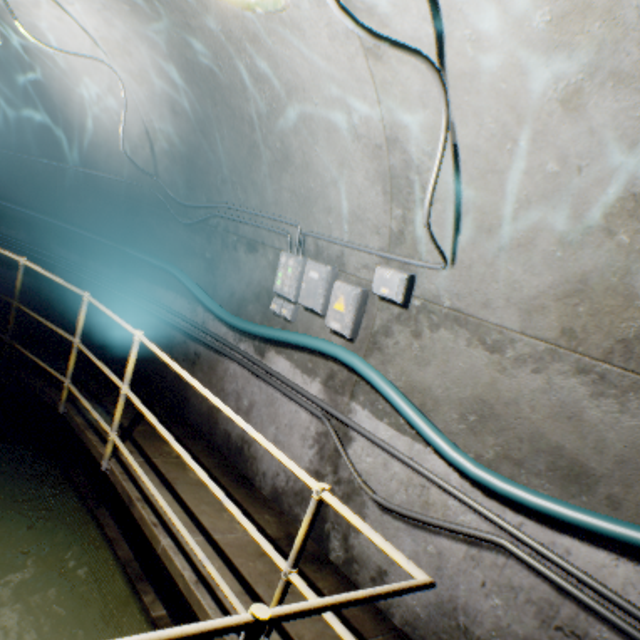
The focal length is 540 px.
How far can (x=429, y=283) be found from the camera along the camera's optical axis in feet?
13.1

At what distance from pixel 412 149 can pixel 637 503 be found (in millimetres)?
2439

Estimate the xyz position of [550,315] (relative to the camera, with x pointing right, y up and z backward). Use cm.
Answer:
(129, -1, -334)

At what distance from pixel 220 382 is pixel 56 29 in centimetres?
418

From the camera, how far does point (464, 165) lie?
11.5 feet

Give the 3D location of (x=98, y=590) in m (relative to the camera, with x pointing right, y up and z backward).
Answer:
(-1.94, -2.36, -4.19)

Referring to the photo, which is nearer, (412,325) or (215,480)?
(412,325)

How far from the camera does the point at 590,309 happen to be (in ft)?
10.4

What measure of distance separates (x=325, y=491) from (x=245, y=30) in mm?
3407

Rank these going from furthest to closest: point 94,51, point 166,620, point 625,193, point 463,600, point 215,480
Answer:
point 94,51, point 215,480, point 166,620, point 463,600, point 625,193

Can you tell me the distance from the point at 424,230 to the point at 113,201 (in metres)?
4.81

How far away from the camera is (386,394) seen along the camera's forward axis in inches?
158

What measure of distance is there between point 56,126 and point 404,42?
18.6 feet

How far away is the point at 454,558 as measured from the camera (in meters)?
3.59

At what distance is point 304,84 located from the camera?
13.8 feet

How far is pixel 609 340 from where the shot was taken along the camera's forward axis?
3103 millimetres

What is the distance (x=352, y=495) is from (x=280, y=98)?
3222mm

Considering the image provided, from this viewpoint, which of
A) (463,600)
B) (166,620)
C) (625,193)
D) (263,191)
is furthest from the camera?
(263,191)

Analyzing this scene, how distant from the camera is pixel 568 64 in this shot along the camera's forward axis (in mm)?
2767

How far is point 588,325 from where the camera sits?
3175 mm

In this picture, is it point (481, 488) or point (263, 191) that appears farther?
point (263, 191)

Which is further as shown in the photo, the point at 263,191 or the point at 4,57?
the point at 4,57

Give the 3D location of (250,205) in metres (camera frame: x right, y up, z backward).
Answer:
(-0.73, 1.12, -5.56)
